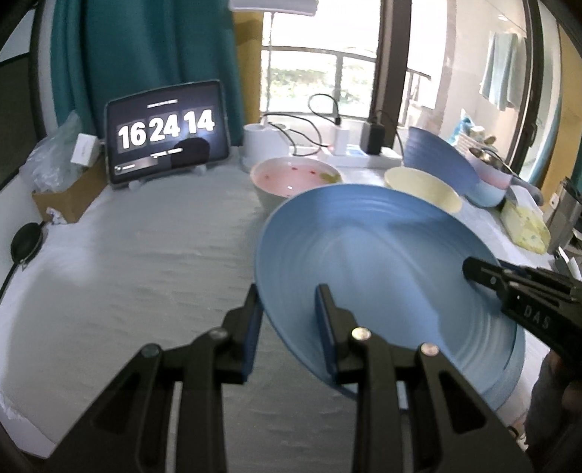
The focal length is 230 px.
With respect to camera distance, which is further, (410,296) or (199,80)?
(199,80)

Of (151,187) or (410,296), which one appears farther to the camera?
(151,187)

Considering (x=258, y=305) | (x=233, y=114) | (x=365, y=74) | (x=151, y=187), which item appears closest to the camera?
(x=258, y=305)

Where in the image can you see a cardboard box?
(69, 194)

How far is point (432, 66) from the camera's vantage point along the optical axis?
145.3 cm

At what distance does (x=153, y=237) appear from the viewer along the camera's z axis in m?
0.257

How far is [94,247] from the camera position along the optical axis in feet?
0.754

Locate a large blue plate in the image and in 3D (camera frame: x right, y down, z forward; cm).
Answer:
(363, 254), at (5.5, 1.4, 16.6)

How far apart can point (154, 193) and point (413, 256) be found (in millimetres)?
381

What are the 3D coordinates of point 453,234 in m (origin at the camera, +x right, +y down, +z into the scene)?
(0.149, -0.002, 0.171)

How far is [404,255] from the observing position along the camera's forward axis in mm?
166

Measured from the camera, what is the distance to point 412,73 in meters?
1.591

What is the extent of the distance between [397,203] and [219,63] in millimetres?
405

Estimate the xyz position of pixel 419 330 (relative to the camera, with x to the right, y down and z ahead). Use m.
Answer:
(0.081, 0.059, 0.119)

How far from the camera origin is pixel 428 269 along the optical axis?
6.12 inches

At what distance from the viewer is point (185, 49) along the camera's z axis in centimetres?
29.8

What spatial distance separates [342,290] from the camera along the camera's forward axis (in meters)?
0.140

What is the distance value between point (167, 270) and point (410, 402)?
9.59 inches

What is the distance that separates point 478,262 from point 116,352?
12.35 inches
